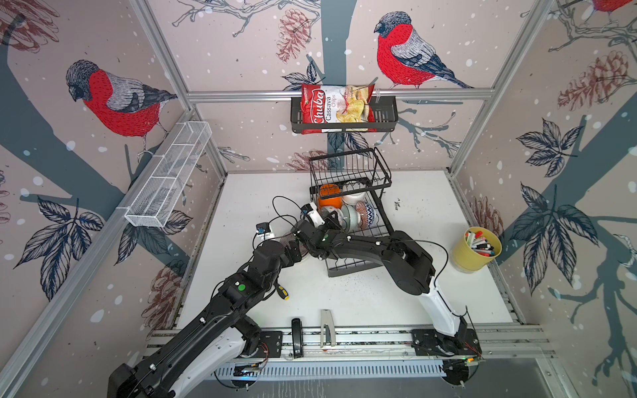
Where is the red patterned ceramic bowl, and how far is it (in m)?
(366, 213), 0.932 m
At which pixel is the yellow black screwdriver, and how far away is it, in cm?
(281, 291), 83.5 cm
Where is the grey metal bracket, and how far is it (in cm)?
(326, 315), 78.0 cm
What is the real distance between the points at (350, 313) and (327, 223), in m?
0.309
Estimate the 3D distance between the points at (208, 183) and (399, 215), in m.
0.919
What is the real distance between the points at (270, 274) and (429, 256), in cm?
38.6
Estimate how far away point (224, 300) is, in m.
0.519
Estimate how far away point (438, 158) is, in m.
1.226
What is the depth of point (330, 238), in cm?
70.0
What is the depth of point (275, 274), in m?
0.629
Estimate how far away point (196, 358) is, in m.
0.470
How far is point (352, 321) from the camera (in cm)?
79.1
